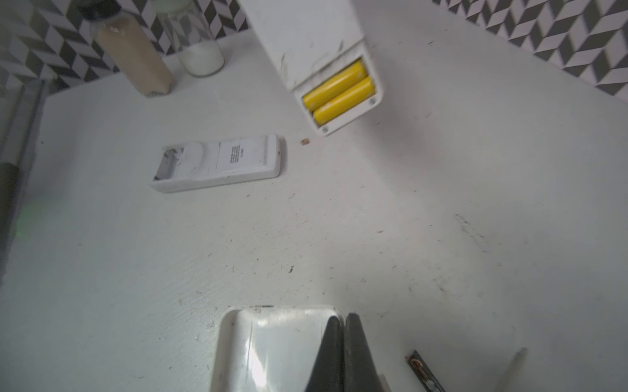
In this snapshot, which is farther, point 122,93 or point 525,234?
point 122,93

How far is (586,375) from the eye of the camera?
14.7cm

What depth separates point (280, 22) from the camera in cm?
12.3

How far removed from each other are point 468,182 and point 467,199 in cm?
2.1

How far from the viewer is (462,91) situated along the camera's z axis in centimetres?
30.7

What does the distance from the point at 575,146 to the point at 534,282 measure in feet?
0.586

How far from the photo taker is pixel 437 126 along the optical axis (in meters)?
0.274

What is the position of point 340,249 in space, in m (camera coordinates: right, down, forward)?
(0.005, 0.037, 0.201)

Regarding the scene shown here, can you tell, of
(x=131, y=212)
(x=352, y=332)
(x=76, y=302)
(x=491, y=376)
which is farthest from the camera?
(x=131, y=212)

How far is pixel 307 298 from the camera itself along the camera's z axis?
183mm

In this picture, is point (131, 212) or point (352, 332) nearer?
point (352, 332)

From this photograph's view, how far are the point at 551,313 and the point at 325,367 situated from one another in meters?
0.200

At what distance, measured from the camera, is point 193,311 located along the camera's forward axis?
18.3cm

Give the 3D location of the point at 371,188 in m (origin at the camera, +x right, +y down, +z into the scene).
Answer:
(0.039, -0.018, 0.233)

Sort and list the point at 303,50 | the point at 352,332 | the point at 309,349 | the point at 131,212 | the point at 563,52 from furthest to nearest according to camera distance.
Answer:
the point at 563,52
the point at 131,212
the point at 303,50
the point at 309,349
the point at 352,332

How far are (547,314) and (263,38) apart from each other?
0.873 feet

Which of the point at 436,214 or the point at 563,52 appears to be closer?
the point at 436,214

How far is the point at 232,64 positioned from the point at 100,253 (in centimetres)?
32.6

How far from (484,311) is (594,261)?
0.108 m

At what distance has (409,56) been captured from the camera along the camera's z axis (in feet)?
1.182

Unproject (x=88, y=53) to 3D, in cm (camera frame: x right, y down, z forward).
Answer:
(-43.9, -25.6, 39.3)

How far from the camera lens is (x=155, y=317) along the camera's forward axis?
0.183m

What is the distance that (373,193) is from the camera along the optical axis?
0.753 ft
